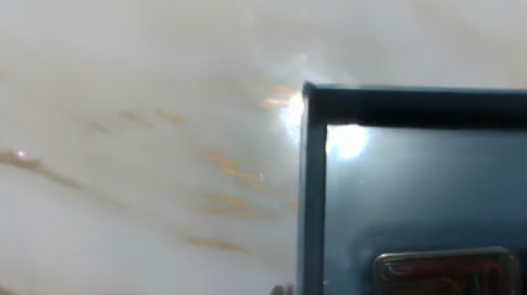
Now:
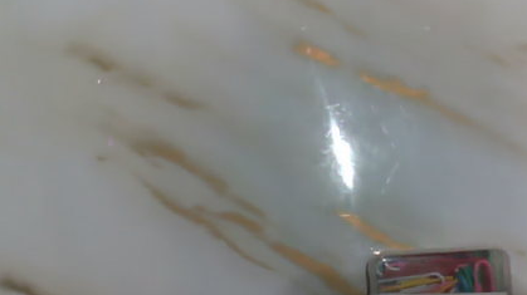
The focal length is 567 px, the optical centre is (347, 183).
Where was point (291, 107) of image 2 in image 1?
out of view
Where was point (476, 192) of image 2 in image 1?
[88, 249]
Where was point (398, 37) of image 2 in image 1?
[8, 115]
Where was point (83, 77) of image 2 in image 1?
out of view
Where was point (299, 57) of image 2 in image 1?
out of view
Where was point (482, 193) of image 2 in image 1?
[94, 249]
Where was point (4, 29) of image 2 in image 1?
out of view
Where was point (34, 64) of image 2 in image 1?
out of view
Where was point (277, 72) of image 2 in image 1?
out of view
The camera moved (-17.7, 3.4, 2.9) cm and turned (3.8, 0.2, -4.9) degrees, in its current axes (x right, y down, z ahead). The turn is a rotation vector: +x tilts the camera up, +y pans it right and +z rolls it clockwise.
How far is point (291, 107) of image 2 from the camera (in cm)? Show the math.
Match in image 1: out of view, so can't triangulate
Estimated depth: about 23.4 cm
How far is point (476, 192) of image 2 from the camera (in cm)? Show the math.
Match in image 1: (88, 249)
Lens distortion: small
With the camera's turn undone = (88, 249) rotated by (-3.8, -0.2, 4.9) degrees = (77, 265)
Disparity in x = 77 - 476 = -399 px
Pixels from centre = 77 - 347 = -270 px
Depth = (focal length * move right - pixels from centre * move ahead) / disparity = (567 * (-17.7) - (-270) * 2.9) / (-399) = (-10035.9 - (-783)) / (-399) = -9252.9 / (-399) = 23.2 cm
